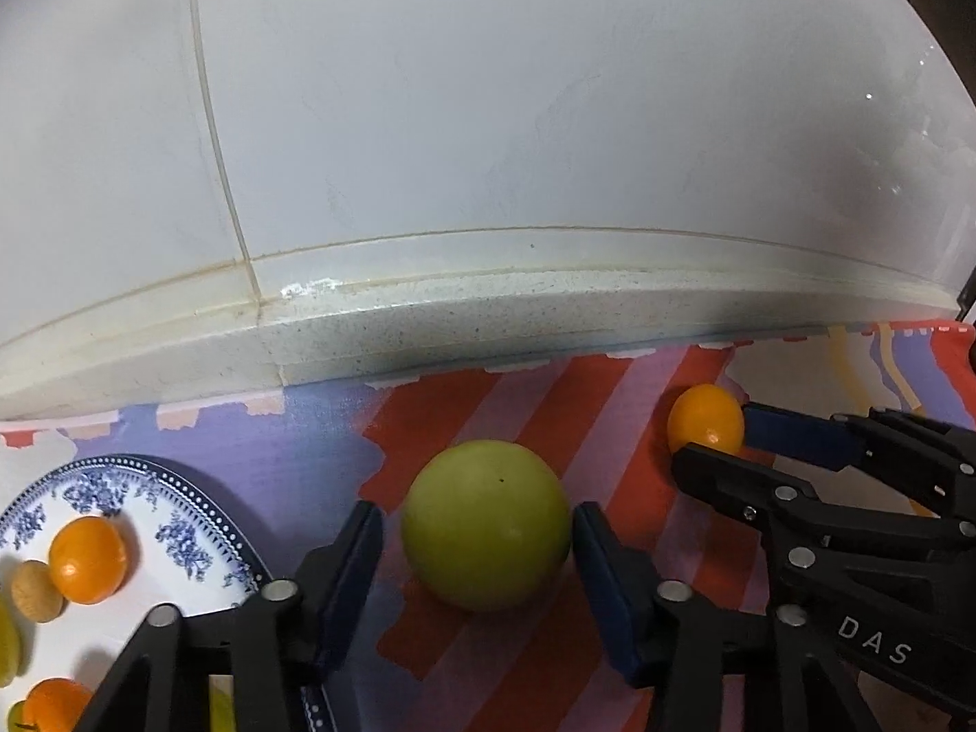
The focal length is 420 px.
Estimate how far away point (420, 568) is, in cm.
10.4
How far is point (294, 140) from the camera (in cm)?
10.0
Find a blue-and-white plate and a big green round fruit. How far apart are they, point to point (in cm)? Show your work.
Blue-and-white plate: at (192, 560), depth ≈ 11.1 cm
Big green round fruit: at (486, 511), depth ≈ 9.7 cm
Offset across the image ≈ 10.2 cm
Depth offset = 11.1 - 9.7 = 1.4 cm
Straight-line distance = sqrt(offset across the image^2 + depth offset^2) = sqrt(10.2^2 + 1.4^2) = 10.3 cm
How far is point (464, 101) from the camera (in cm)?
10.3
